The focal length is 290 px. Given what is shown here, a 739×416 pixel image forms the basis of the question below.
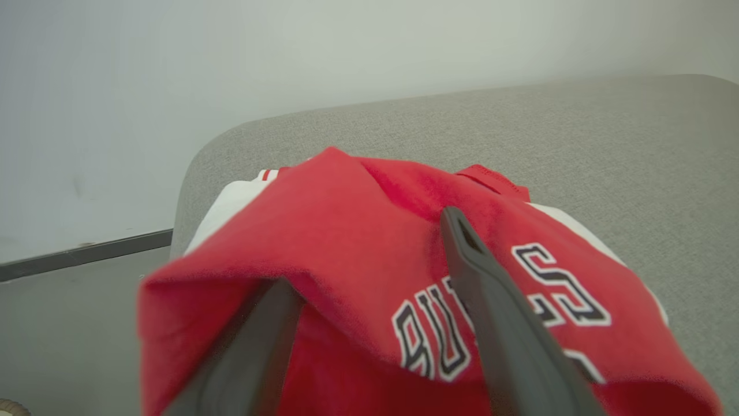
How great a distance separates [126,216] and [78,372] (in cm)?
26.8

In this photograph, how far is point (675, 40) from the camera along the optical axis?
52.9cm

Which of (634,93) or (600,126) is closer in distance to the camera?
(600,126)

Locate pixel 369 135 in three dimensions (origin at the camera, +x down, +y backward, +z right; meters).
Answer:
(-0.068, -0.282, -0.001)

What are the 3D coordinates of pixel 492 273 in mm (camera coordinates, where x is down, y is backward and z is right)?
(19, -78, 34)

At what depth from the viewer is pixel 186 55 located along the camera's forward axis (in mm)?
353

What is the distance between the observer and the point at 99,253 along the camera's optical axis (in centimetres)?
51.4

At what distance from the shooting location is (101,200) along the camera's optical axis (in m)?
0.488

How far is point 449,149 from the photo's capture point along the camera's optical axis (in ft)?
0.880

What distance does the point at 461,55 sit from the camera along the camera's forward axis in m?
0.453

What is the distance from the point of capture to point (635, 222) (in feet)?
0.732

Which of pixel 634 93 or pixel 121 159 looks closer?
pixel 634 93

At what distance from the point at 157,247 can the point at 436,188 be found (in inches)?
23.51

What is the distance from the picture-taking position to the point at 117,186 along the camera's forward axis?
1.561ft

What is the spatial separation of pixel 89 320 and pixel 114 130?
312 mm

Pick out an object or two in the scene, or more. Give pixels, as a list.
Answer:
- red clothing (346, 231)

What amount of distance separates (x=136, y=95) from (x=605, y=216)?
1.794 feet

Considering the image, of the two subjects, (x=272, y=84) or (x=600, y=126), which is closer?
(x=600, y=126)
